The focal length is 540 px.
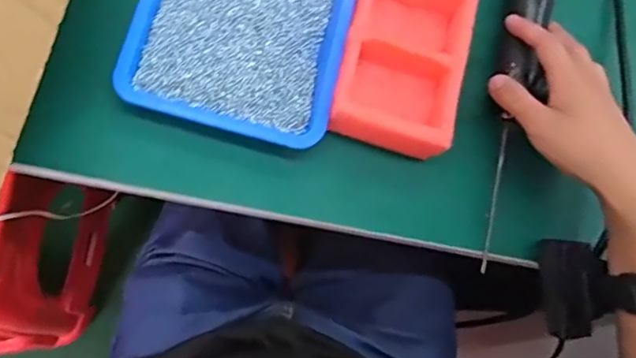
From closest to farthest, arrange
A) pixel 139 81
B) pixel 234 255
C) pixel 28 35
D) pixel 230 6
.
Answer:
pixel 28 35 < pixel 139 81 < pixel 230 6 < pixel 234 255

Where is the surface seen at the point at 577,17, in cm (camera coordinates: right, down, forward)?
(23.9, -15.7, 57.9)

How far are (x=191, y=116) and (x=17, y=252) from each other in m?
0.402

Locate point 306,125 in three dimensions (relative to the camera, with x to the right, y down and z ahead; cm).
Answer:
(-1.2, -4.3, 44.2)

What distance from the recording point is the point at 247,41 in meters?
0.457

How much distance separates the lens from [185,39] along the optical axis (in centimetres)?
44.1

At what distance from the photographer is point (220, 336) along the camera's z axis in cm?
46.2

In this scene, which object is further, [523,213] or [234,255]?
[234,255]

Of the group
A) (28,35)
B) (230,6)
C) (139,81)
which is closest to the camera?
(28,35)

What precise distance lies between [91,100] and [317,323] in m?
0.288

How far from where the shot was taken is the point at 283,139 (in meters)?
0.434

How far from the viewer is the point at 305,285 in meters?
0.582

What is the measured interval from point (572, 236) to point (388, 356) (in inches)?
7.04

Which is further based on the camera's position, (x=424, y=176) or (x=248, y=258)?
(x=248, y=258)

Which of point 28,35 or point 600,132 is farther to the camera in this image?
point 600,132

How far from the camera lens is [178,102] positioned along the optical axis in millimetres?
423

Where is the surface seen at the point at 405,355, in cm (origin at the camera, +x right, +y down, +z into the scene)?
(7.2, 15.7, 52.6)

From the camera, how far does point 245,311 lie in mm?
490

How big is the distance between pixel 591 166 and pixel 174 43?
321mm

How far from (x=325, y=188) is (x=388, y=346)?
160mm

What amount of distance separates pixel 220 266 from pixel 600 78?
0.345 meters

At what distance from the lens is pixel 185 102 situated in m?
0.424

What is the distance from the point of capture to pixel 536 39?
1.566ft
